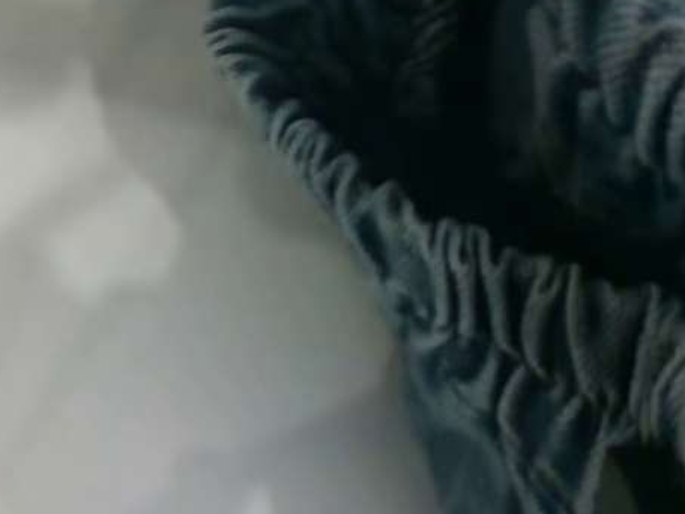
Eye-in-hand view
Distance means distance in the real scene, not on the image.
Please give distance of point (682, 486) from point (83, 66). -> 15.1 cm
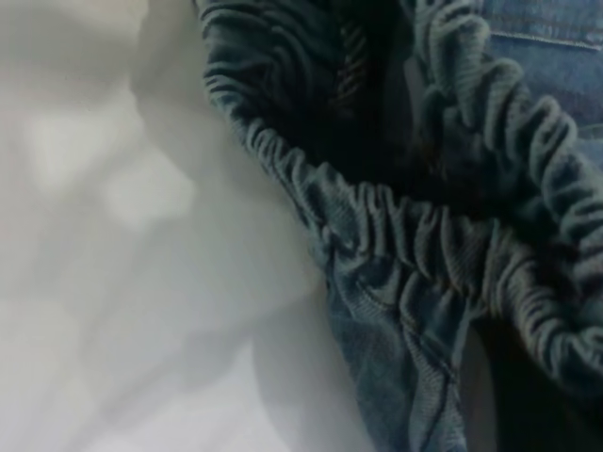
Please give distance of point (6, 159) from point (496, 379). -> 15.5 cm
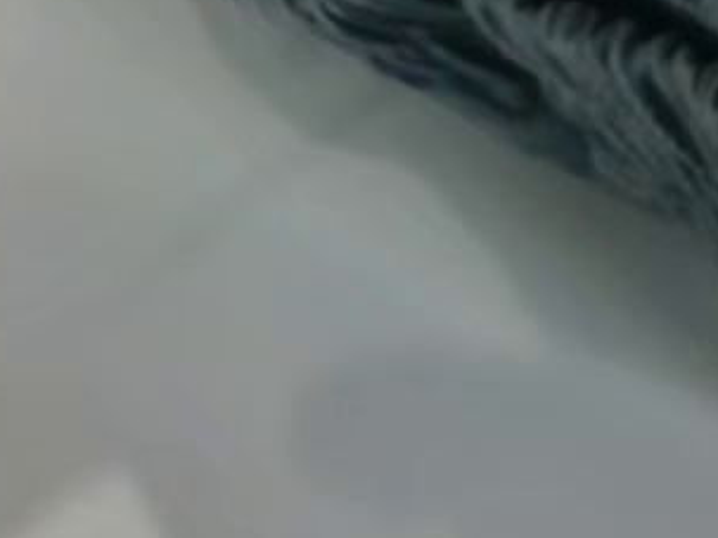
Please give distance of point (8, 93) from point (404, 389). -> 11.5 cm
